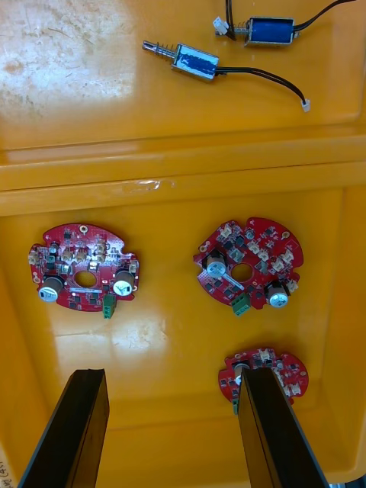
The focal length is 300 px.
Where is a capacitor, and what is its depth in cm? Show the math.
Pixel: (51, 288)
Opposite edges: (45, 300), (56, 276)
Span in the image = sqrt((56 - 45)^2 + (300 - 276)^2) = 26 px
True span: about 2.1 cm
Depth = focal length * true span / span in the image = 300 * 2.1 / 26 = 24.2 cm
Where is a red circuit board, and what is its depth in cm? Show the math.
Pixel: (268, 245)
Opposite edges: (203, 287), (294, 237)
Span in the image = sqrt((294 - 203)^2 + (287 - 237)^2) = 104 px
True span: about 9.0 cm
Depth = focal length * true span / span in the image = 300 * 9.0 / 104 = 26.0 cm
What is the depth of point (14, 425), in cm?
26.3
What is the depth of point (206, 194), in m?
0.182
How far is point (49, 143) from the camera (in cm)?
22.8
